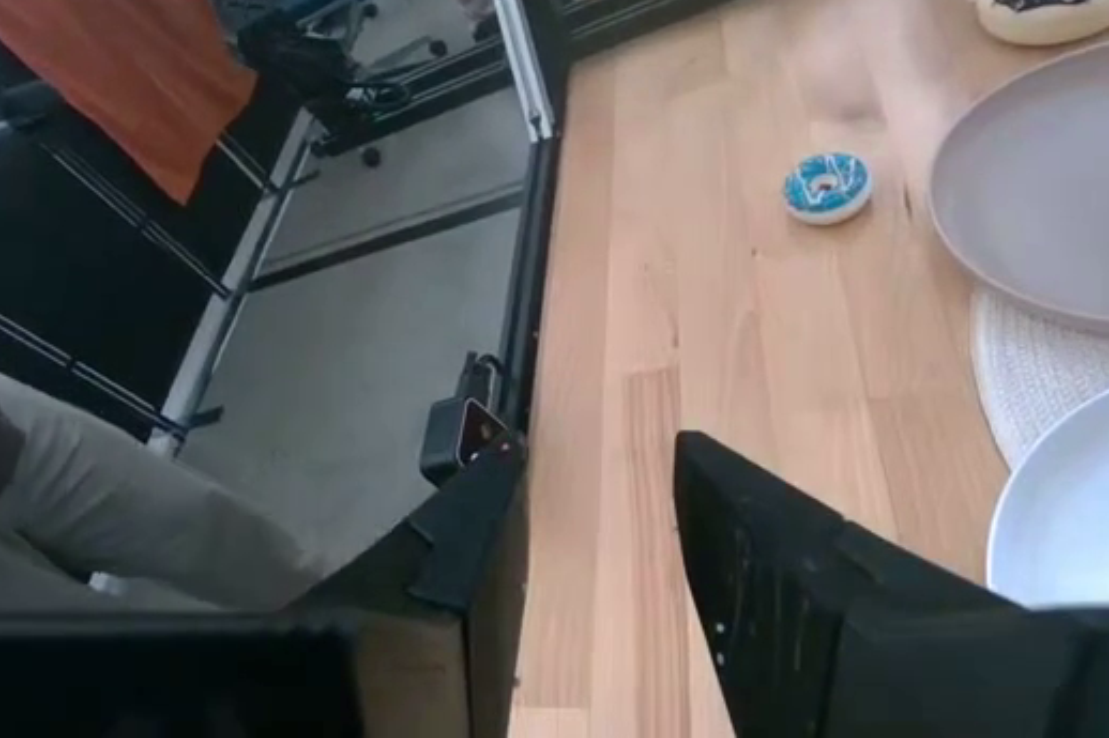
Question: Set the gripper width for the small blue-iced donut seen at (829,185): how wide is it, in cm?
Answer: 4.8 centimeters.

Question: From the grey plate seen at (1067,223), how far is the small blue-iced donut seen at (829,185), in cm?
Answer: 11.9 centimeters.

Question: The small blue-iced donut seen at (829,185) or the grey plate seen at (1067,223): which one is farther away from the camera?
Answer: The small blue-iced donut.

